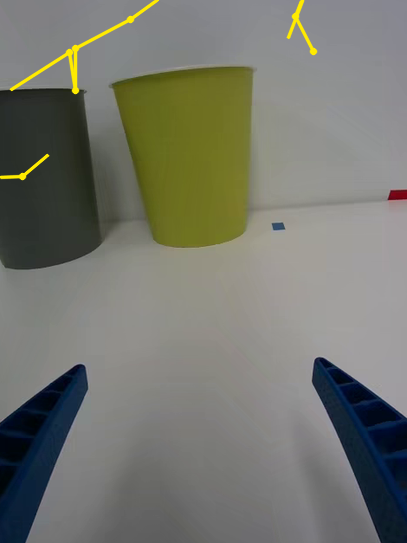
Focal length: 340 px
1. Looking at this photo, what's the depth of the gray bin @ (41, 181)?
17.5 inches
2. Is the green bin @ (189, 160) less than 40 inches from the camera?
yep
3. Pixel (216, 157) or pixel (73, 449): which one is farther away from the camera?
pixel (216, 157)
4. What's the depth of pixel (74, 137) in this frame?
18.2 inches
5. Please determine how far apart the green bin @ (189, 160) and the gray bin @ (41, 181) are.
7.7 inches
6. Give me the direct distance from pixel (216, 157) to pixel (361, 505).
15.6 inches
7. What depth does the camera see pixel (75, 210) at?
19.4 inches
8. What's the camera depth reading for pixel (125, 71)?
21.8 inches
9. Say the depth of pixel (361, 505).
6.4 inches
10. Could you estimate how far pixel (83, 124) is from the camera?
19.1 inches
